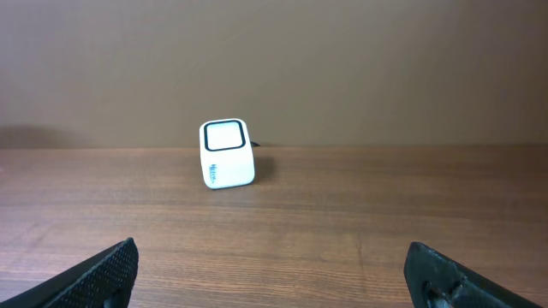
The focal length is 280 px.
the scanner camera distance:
18.7 in
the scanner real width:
3.5 in
